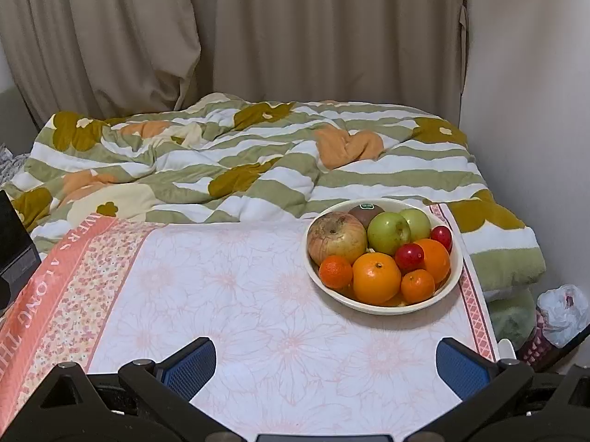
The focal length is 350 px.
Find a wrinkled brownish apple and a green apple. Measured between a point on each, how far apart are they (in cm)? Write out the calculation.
Wrinkled brownish apple: at (335, 236), depth: about 39.0 cm
Green apple: at (388, 231), depth: about 38.6 cm
Difference in the image plane: about 6.0 cm
Depth difference = 39.0 - 38.6 = 0.4 cm
Straight-line distance = sqrt(difference in the image plane^2 + depth difference^2) = sqrt(6.0^2 + 0.4^2) = 6.0 cm
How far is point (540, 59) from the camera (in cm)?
71.0
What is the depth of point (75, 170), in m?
0.932
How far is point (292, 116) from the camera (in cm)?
117.4
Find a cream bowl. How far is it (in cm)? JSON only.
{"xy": [455, 275], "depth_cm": 38.3}
